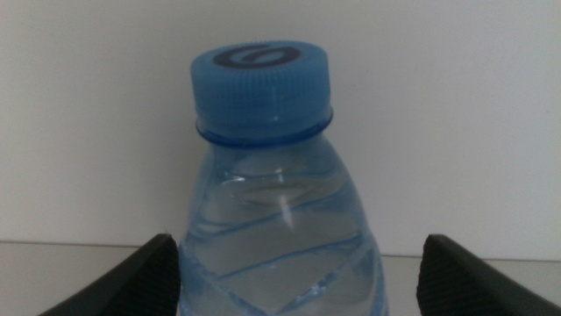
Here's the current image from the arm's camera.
estimated depth of the bottle seen at column 273, row 211: 25.0 cm
side shift to align with the bottle seen at column 273, row 211: left by 1.0 cm
